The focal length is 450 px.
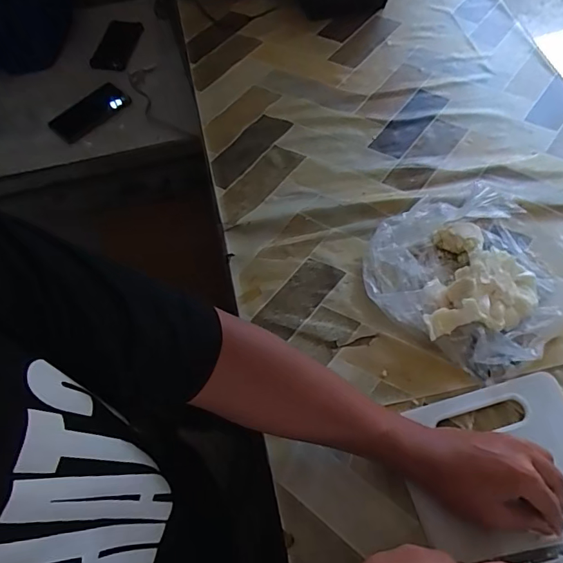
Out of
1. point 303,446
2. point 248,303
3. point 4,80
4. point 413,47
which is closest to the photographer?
point 303,446

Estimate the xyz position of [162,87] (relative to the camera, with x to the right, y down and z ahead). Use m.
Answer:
(-0.258, -0.418, 0.977)

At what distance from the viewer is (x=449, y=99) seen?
0.71 m

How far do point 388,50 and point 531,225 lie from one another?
1.293 feet

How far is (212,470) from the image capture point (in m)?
0.75

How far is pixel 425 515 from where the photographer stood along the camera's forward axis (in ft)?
1.43

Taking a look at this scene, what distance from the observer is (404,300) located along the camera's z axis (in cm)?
51.6

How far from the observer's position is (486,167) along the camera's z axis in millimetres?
649

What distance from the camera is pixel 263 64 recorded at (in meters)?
0.77

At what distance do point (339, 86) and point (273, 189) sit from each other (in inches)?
9.45

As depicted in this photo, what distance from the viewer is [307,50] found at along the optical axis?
0.77m

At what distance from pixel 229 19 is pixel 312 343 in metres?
0.61

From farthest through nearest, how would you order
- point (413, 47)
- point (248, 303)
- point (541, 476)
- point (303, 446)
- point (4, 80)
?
point (4, 80)
point (413, 47)
point (248, 303)
point (303, 446)
point (541, 476)

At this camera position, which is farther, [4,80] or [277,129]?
[4,80]

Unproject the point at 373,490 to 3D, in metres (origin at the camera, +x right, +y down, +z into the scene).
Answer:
(0.093, 0.212, 0.459)

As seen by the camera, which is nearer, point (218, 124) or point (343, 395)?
point (343, 395)

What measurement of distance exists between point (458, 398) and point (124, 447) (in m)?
0.35

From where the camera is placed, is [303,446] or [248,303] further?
[248,303]

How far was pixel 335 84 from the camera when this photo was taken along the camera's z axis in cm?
73.1

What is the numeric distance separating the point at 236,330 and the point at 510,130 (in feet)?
1.81

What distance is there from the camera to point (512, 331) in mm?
520

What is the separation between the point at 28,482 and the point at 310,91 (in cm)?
64.9

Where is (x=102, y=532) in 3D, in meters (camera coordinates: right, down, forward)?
(-0.124, 0.175, 0.315)
